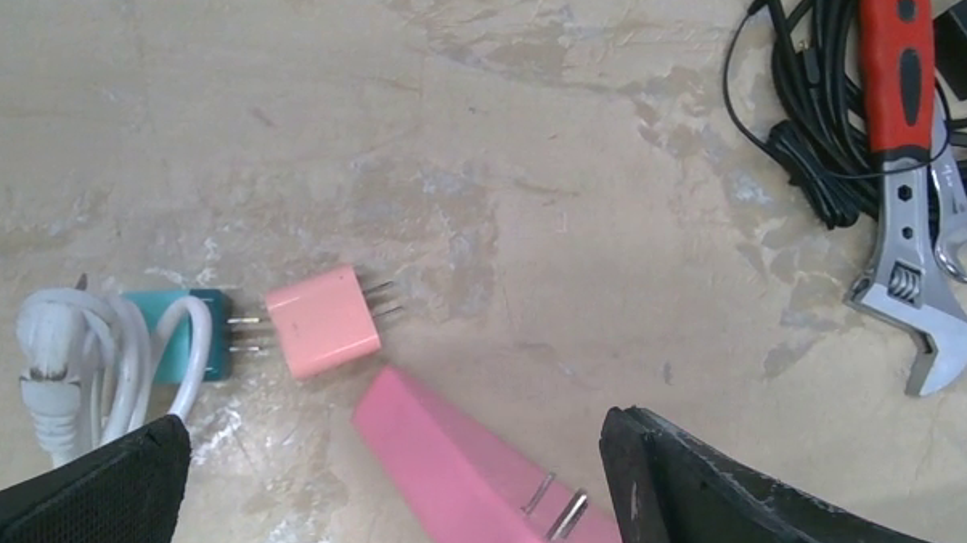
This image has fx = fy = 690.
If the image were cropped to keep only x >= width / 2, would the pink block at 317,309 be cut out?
yes
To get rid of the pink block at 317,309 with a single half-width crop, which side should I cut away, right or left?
left
